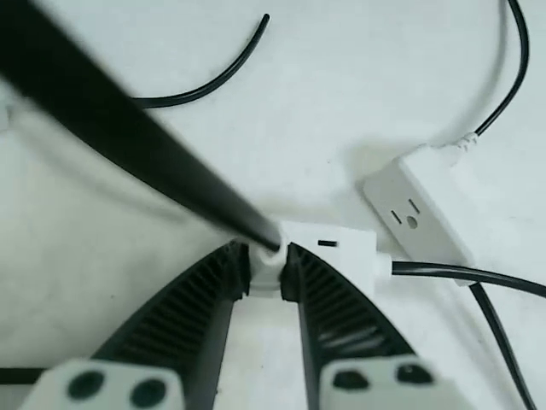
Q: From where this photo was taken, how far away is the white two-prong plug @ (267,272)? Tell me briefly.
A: Close to 127 mm.
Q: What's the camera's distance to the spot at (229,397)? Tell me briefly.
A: Maybe 140 mm.
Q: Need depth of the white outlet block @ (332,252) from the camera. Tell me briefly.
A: Somewhere near 141 mm.
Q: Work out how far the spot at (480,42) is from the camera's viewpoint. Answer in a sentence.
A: It's about 220 mm away.
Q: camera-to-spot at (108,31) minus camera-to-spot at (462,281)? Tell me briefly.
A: by 31 mm
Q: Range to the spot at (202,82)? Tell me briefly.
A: Depth: 180 mm.
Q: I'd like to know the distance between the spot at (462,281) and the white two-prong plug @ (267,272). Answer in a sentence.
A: It comes to 78 mm.
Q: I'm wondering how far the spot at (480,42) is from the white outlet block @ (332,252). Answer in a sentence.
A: I get 166 mm.
